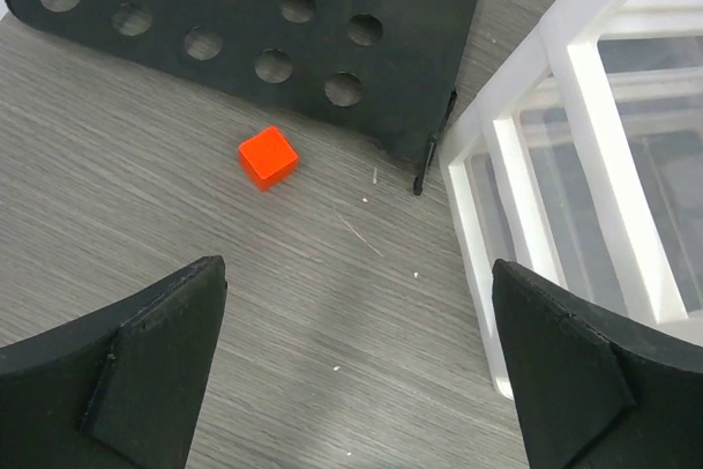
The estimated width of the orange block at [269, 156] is 1 inch.
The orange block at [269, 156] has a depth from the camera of 11 inches.
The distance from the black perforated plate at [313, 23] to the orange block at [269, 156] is 4 inches.
